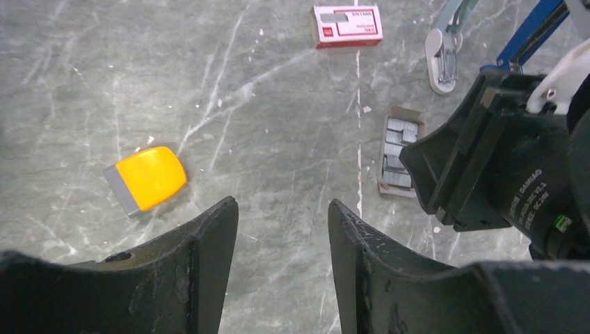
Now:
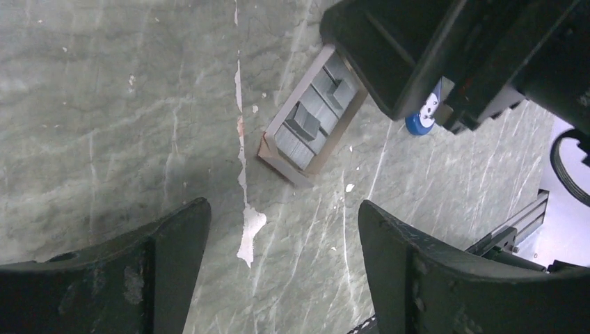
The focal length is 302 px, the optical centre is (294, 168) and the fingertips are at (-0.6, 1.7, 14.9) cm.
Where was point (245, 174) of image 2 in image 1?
[362, 202]
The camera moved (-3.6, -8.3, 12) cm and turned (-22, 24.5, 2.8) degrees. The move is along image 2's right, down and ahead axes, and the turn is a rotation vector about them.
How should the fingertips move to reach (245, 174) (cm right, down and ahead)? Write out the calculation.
In image 1: (362, 202)
Lens distortion: small
With the camera's turn undone = (362, 202) rotated by (22, -24.5, -2.8) degrees = (228, 82)
Disparity in y = 82 - 174 = -92 px
Pixels from centre = 82 - 168 = -86 px
Depth = (focal length · move down - pixels from centre · move ahead) / disparity = (302 · (-8.3) - (-86) · 12) / (-92) = (-2506.6 - (-1032)) / (-92) = -1474.6 / (-92) = 16.0 cm
Right of the camera = (x - centre x) · depth / focal length = (245 - 294) · 16.0 / 302 = -2.6 cm
Down from the camera = (y - centre y) · depth / focal length = (174 - 168) · 16.0 / 302 = 0.3 cm
From the fingertips = (right, down, depth) - fingertips = (-2.6, 0.3, 16.0) - (-0.6, 1.7, 14.9) = (-2.0, -1.4, 1.1) cm
Is that point where the fingertips would close? no
